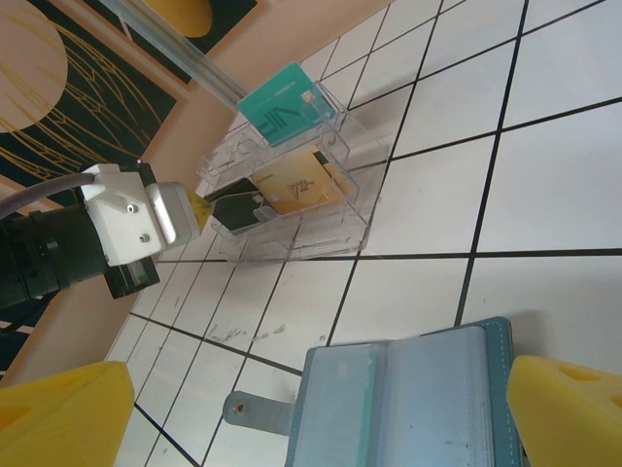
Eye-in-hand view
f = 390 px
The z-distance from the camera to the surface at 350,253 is 12.8 in.
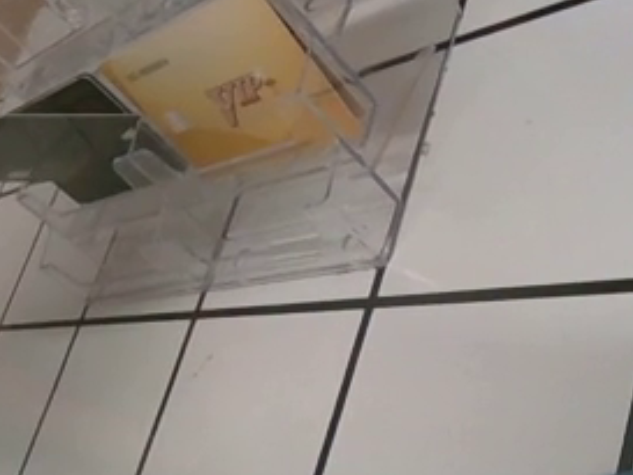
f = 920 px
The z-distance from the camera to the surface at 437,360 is 10.1 in.
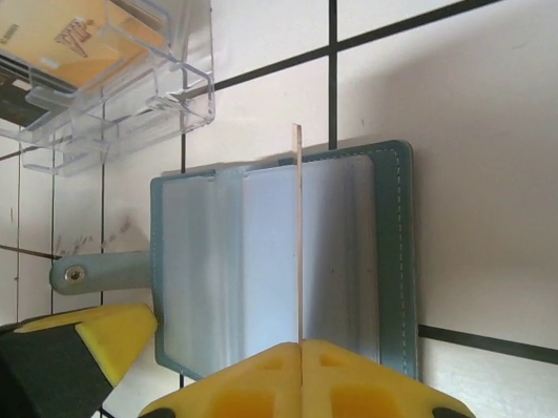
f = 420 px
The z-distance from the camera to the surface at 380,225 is 5.1 in.
